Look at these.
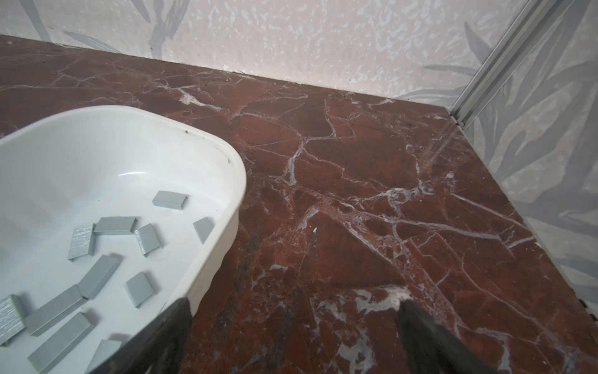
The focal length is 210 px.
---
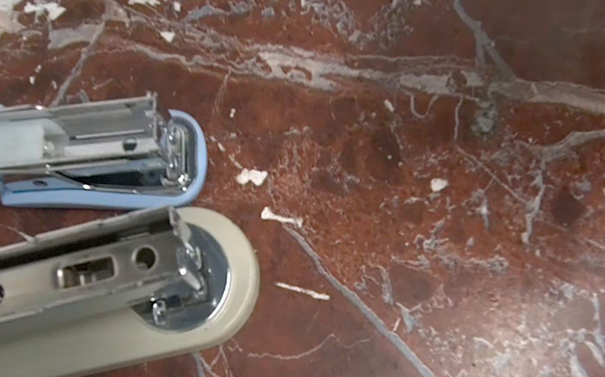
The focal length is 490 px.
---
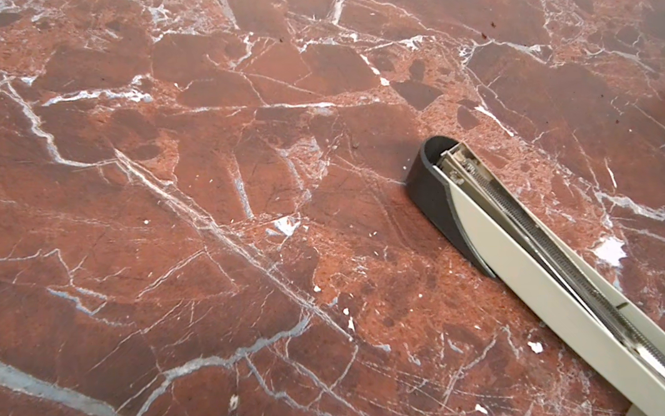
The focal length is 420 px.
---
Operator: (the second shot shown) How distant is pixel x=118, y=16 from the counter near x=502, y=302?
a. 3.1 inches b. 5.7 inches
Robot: b
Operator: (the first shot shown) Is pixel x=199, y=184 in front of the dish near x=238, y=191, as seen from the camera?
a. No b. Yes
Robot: a
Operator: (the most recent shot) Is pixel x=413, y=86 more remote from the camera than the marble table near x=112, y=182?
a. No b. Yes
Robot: b
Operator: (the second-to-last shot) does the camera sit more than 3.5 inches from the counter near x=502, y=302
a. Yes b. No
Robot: a
